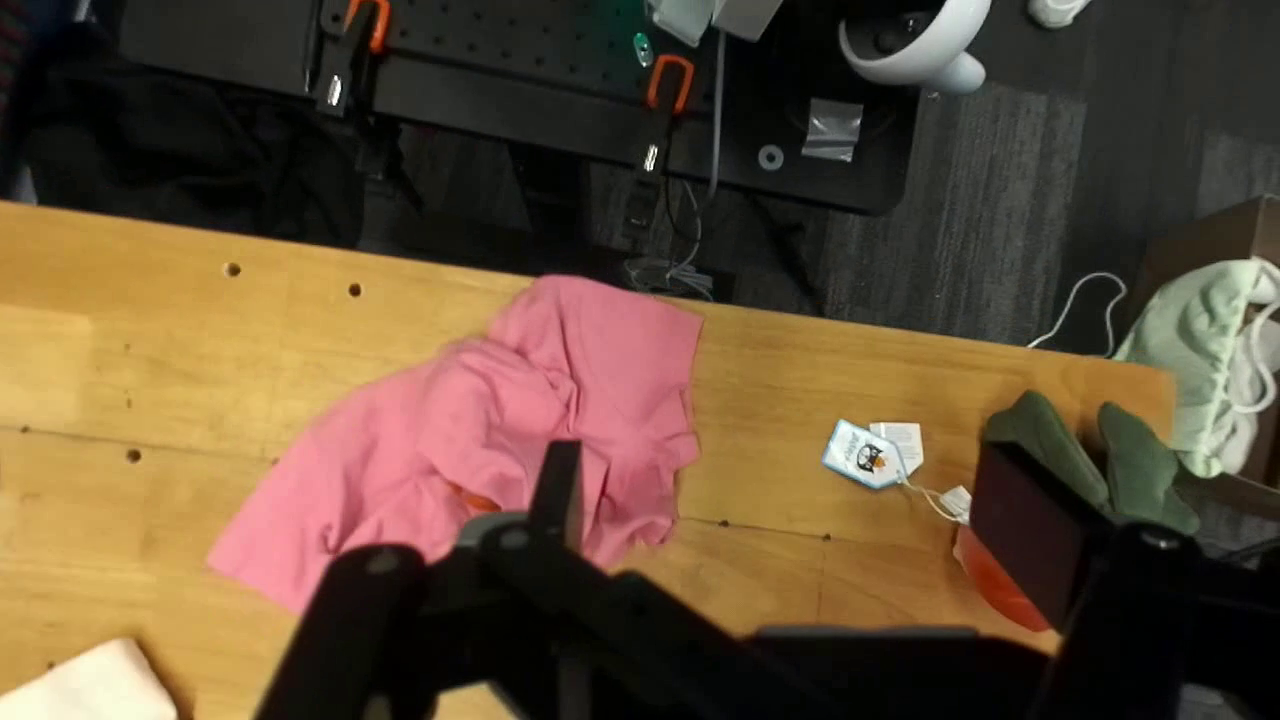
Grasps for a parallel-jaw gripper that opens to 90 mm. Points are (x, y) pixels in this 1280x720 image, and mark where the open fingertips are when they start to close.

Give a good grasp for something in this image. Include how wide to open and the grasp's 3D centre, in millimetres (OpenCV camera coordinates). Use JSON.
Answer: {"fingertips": [[220, 517], [296, 582]], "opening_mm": 64, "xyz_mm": [-244, 118, 465]}

